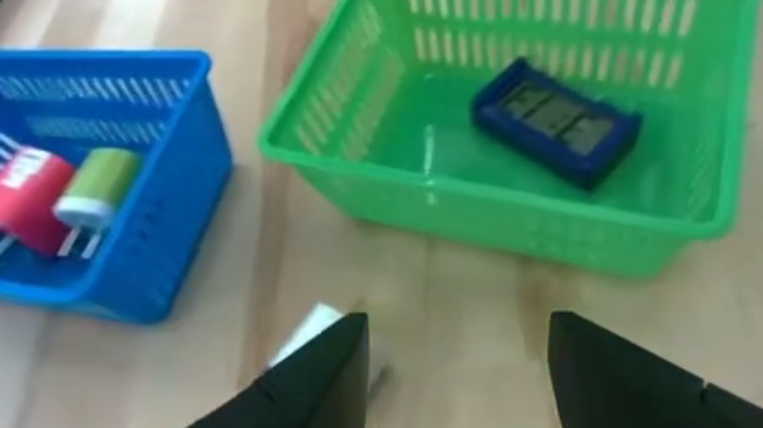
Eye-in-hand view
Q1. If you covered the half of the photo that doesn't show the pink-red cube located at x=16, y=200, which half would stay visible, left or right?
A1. Left.

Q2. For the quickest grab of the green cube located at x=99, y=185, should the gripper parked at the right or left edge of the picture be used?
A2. Left.

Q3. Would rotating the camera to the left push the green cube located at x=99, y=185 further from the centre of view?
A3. No.

